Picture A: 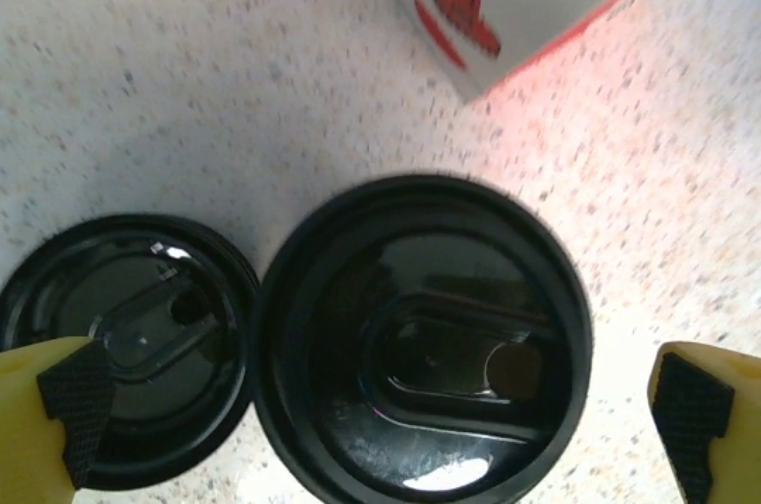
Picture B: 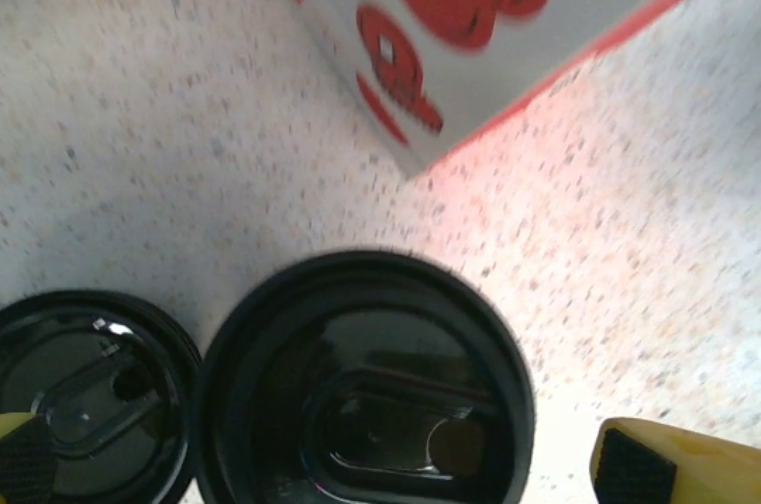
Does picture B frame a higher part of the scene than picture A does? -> yes
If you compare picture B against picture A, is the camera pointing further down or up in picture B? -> up
